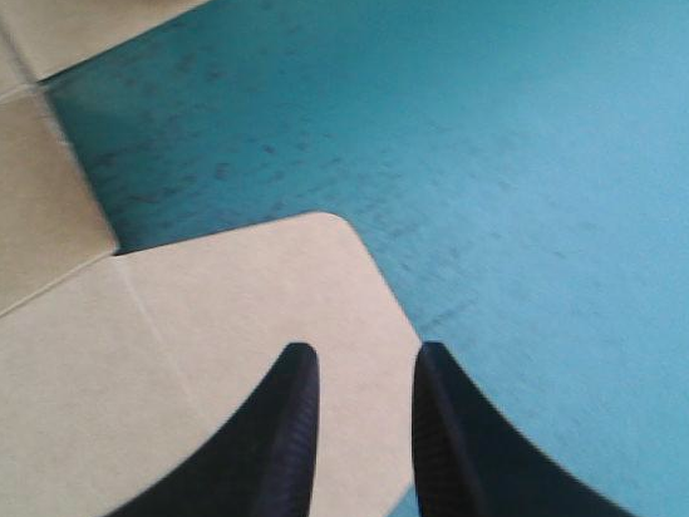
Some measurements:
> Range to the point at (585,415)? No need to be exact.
I'd estimate 0.31 metres.
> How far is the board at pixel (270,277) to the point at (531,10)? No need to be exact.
0.20 metres or so.
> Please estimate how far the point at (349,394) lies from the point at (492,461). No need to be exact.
roughly 0.22 metres
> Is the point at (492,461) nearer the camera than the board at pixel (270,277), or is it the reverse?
The point at (492,461) is closest.
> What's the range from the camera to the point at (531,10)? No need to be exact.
It's 0.32 metres away.
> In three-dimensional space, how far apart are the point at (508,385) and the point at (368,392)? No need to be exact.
About 0.07 metres apart.
